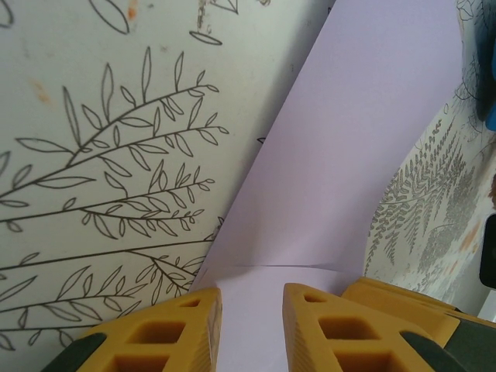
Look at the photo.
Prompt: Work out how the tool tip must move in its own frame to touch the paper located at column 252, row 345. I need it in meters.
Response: 0.001 meters to the right; 0.034 meters down; 0.010 meters forward.

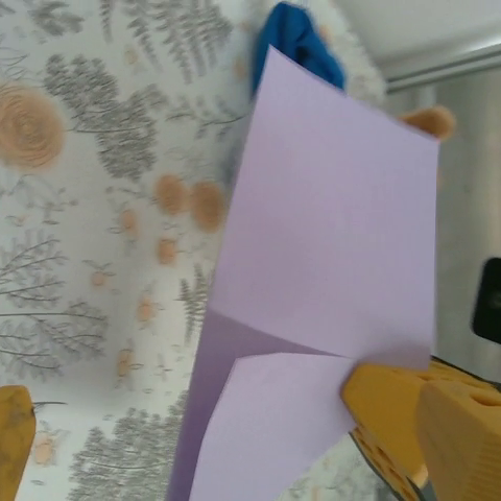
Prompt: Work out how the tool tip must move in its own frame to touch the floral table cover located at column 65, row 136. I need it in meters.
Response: 0.085 meters to the left; 0.033 meters up; 0.156 meters forward.

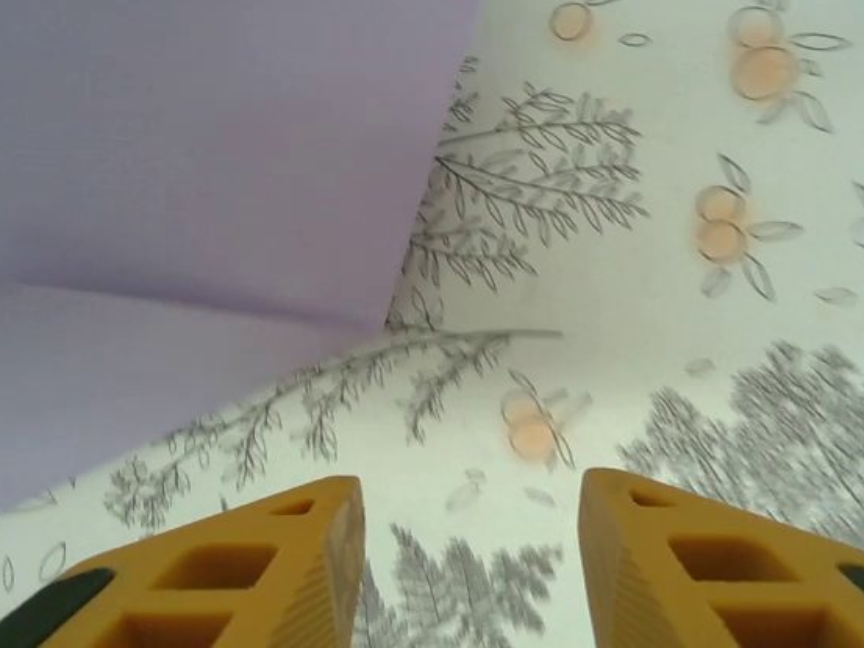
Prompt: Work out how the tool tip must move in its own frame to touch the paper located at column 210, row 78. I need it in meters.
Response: 0.059 meters to the left; 0.052 meters up; 0.073 meters forward.

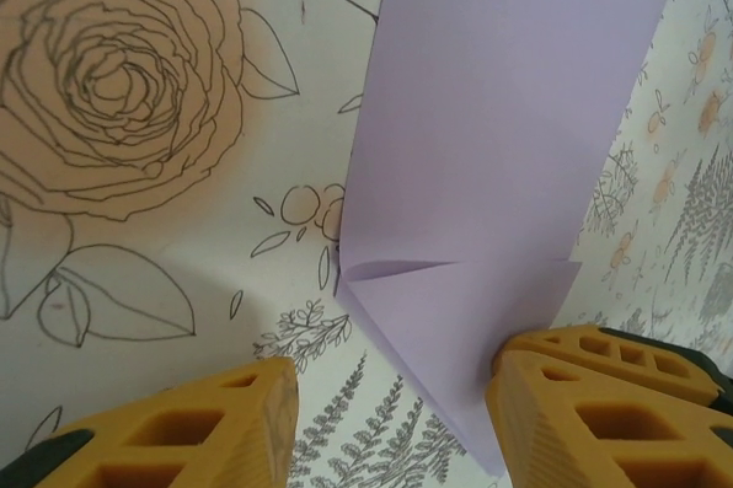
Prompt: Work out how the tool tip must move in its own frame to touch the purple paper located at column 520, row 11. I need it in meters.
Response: 0.029 meters to the right; 0.062 meters up; 0.051 meters forward.

